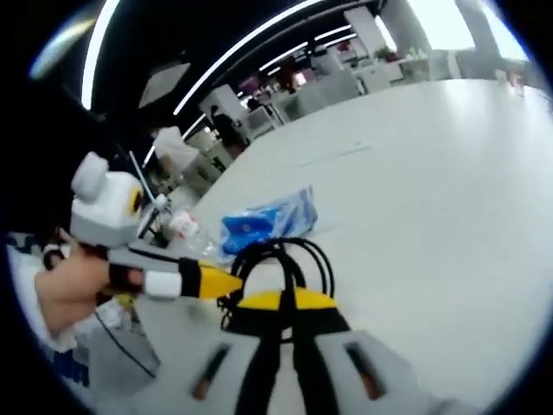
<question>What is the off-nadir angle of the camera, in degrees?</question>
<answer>60</answer>
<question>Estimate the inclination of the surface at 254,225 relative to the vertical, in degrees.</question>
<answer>35</answer>
